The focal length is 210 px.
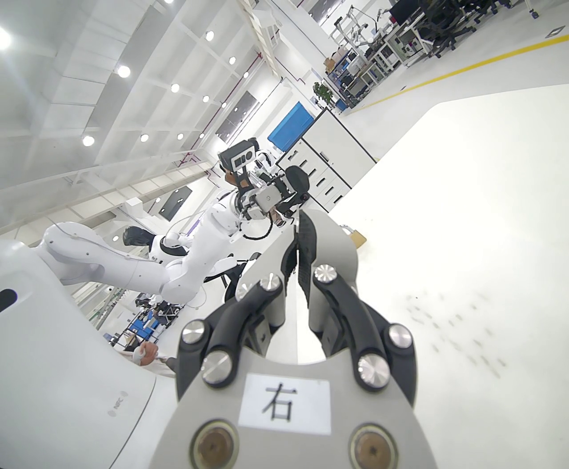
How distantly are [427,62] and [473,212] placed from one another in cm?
466.1

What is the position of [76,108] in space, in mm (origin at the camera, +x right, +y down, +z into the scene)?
(-2860, -1597, 2609)

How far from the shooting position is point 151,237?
1.662 metres

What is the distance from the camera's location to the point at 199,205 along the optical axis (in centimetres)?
560.4

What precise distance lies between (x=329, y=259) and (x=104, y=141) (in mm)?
4764

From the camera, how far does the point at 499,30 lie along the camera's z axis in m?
2.048

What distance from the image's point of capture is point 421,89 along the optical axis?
2.828 meters

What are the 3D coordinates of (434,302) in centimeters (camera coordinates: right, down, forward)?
(16.2, 8.5, 23.0)

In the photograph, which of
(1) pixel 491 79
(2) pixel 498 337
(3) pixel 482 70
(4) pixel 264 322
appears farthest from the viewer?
(3) pixel 482 70

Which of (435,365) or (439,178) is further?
(439,178)

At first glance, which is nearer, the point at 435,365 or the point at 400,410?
the point at 400,410

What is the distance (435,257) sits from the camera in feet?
0.867

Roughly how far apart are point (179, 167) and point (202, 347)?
6.589 metres

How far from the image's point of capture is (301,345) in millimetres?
374

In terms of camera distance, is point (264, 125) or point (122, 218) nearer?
point (122, 218)

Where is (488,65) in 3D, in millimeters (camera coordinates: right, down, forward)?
(1879, -1498, 1803)

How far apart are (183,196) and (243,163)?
18.932 feet

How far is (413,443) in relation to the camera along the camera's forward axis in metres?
0.043

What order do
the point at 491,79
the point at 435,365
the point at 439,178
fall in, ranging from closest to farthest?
1. the point at 435,365
2. the point at 439,178
3. the point at 491,79

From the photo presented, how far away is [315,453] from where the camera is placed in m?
0.042

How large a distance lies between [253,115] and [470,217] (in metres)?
6.079

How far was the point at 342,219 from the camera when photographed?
22.20 inches

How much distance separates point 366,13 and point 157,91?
460.6 cm
